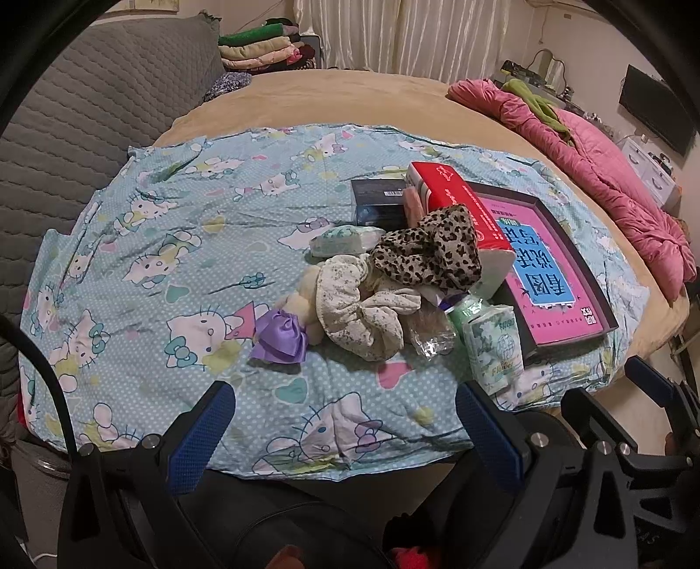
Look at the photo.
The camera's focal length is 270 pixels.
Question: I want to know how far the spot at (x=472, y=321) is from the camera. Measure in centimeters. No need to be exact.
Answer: 22

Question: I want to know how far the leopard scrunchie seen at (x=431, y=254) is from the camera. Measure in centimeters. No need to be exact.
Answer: 24

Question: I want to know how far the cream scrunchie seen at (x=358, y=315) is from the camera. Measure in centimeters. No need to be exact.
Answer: 23

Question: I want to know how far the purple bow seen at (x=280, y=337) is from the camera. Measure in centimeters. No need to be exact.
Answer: 22

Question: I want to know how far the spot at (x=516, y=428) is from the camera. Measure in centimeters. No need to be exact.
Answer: 7

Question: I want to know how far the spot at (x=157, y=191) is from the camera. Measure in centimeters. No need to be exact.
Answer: 37

